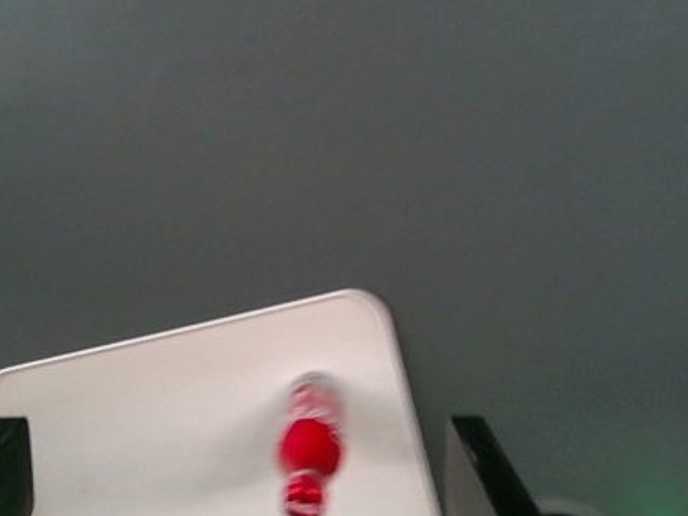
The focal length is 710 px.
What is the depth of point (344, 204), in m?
0.609
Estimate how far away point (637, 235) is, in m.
0.598
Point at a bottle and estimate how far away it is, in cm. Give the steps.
Pixel: (307, 452)
Endpoints: (277, 447), (340, 450)
Span in pixels = √((340 - 277)² + (450 - 447)²) = 63 px
Actual span ≈ 4.7 cm
Distance = focal length · actual span / span in pixels = 710 · 4.7 / 63 = 53.0 cm
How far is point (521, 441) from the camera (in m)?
0.626
